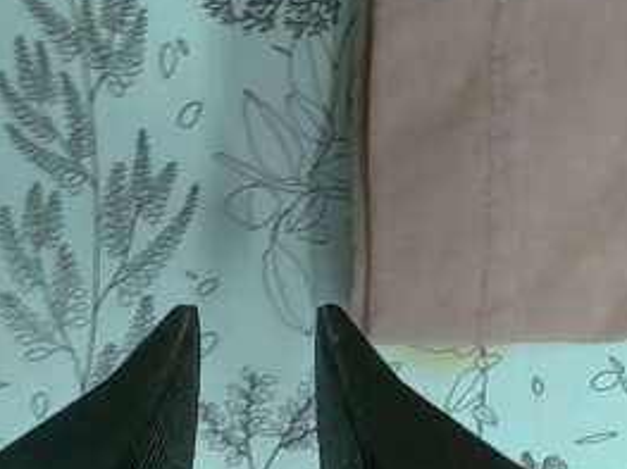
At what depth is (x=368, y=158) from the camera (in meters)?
0.165

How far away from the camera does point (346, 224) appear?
17.2cm

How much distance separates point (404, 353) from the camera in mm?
185

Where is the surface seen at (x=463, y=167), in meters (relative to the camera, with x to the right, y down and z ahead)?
(0.026, -0.012, 0.167)

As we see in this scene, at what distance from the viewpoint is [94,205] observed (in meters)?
0.168

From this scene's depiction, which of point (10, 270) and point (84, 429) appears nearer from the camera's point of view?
point (84, 429)

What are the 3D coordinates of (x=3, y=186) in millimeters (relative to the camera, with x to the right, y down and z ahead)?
(-56, -9, 165)

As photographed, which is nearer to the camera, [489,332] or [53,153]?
[53,153]

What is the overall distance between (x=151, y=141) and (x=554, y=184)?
7.2 centimetres

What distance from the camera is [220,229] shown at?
171mm

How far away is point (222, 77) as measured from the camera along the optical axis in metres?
0.157

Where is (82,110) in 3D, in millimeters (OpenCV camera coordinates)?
(-40, -21, 159)

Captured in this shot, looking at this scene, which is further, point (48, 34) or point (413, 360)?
point (413, 360)

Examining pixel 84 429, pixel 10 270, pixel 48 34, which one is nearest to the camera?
pixel 84 429

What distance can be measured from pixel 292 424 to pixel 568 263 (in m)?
0.064

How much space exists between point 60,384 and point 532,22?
0.369ft

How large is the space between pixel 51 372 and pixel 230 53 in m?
0.075

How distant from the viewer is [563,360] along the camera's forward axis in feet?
0.616

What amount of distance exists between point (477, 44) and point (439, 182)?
1.01 inches

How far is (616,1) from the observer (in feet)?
0.506

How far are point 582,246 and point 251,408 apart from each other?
2.83 inches

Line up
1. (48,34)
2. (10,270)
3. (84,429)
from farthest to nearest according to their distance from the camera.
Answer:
(10,270), (48,34), (84,429)

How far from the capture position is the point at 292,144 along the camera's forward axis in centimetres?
16.4
